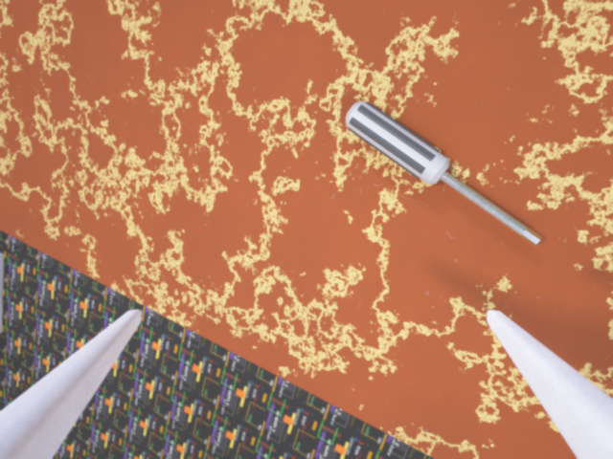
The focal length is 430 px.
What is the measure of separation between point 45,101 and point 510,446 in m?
0.49

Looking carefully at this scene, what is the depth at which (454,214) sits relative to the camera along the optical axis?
0.914 feet

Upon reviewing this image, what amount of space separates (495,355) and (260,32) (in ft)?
0.91

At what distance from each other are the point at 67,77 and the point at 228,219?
206 millimetres

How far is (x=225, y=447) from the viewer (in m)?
1.50

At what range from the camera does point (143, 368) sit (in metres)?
1.59

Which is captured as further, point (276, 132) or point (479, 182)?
point (276, 132)

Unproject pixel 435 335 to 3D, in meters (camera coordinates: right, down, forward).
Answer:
(0.090, 0.074, 0.300)

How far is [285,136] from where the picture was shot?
31.6 cm

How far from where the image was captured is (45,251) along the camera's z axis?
0.45 metres

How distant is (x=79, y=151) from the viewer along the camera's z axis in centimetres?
40.4

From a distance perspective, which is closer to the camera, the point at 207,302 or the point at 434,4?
the point at 434,4

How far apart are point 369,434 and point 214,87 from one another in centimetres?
119.1

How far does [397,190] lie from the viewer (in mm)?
291

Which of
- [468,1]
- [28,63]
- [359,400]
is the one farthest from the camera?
[28,63]

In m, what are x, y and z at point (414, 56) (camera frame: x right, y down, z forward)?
(0.068, -0.109, 0.269)

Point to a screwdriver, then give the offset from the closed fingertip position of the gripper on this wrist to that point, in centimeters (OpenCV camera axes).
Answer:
(420, 159), offset (6.7, -6.8, 13.7)

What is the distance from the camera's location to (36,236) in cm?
45.4
